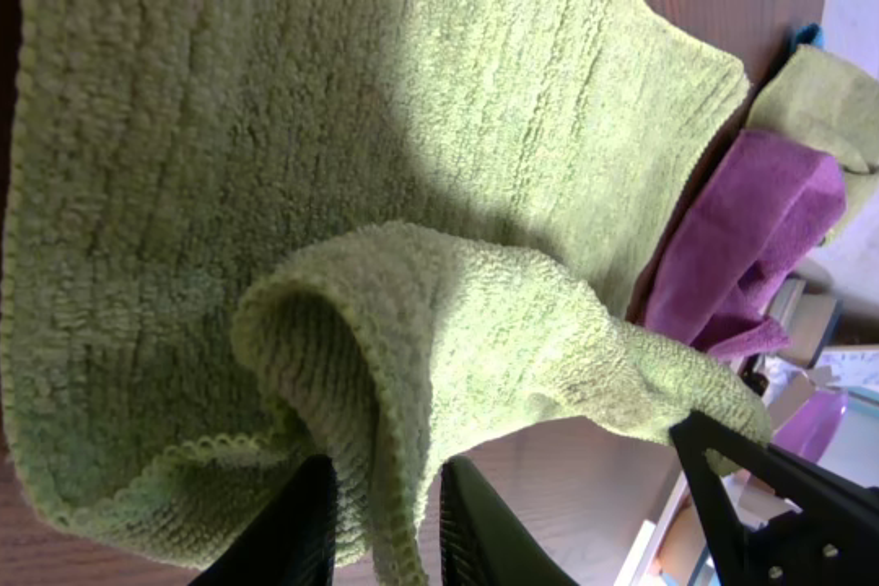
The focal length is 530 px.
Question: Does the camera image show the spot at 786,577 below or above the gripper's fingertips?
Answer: In the camera image, the spot at 786,577 is below the gripper's fingertips.

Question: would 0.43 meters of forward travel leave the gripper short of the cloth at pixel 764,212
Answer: No.

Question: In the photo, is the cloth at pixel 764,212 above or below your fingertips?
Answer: The cloth at pixel 764,212 appears above the fingertips in the photo.

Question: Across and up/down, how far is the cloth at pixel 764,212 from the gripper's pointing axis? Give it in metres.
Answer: The gripper should go 0.237 meters right and 0.025 meters down.

